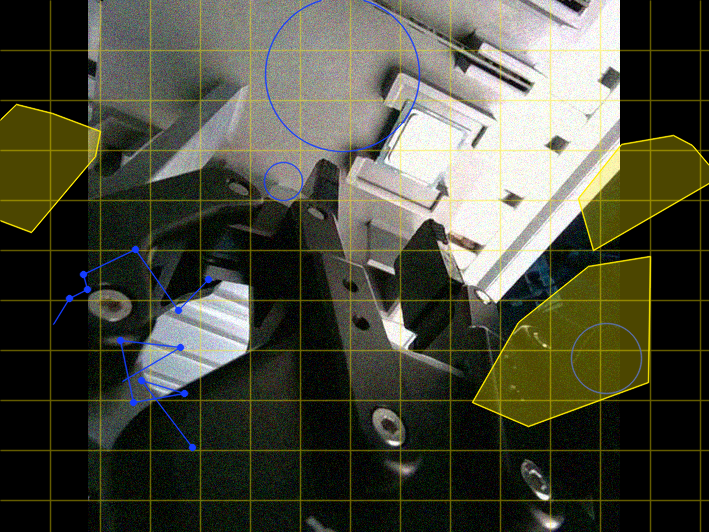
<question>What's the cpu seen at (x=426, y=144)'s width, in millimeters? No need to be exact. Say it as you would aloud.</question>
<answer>Thirty-seven millimetres</answer>
